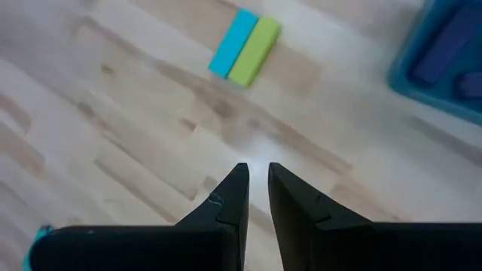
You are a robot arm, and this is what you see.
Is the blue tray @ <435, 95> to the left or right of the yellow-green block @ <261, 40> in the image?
right

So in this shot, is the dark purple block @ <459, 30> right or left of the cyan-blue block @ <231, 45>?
right

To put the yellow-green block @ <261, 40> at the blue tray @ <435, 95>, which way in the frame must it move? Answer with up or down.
down

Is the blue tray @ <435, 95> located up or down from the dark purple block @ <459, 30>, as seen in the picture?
down

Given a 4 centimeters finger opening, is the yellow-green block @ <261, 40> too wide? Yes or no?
no

